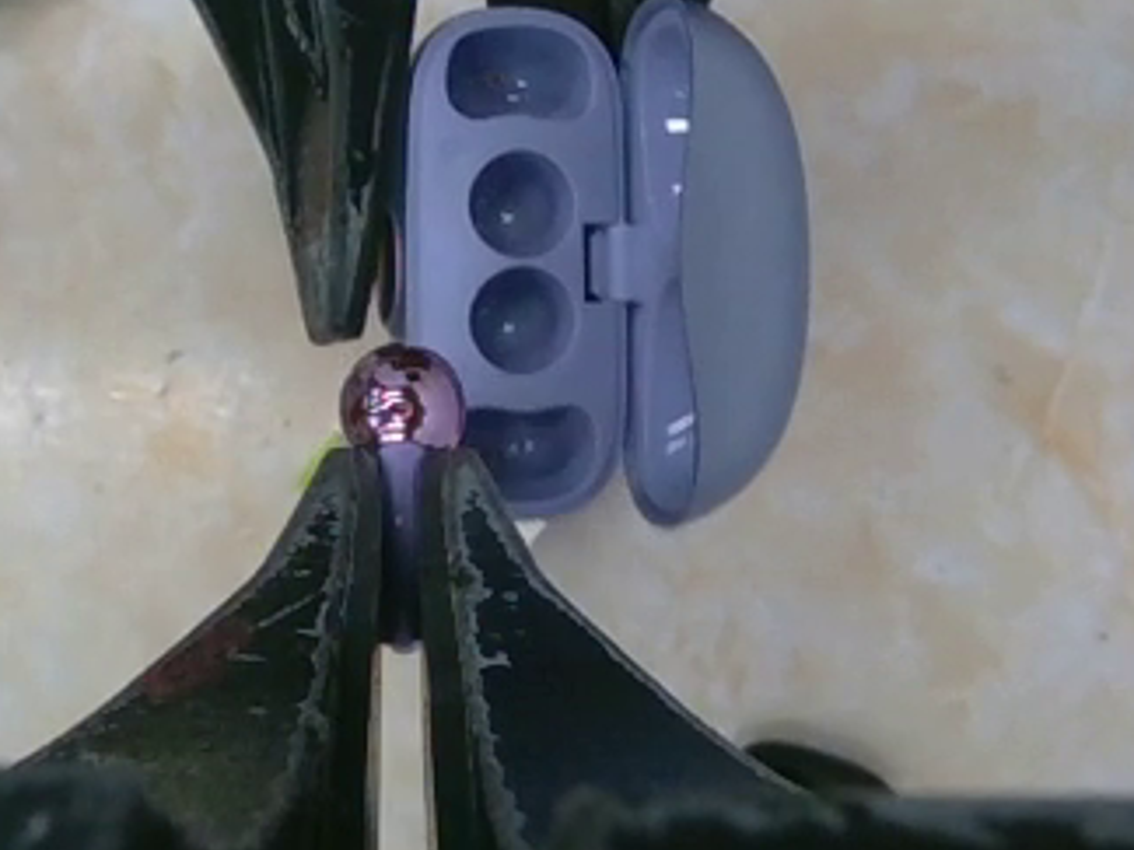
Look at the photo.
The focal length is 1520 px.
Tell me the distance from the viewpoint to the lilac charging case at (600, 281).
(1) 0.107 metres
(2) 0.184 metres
2
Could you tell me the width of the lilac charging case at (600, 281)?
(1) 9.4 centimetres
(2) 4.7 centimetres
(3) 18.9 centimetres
2
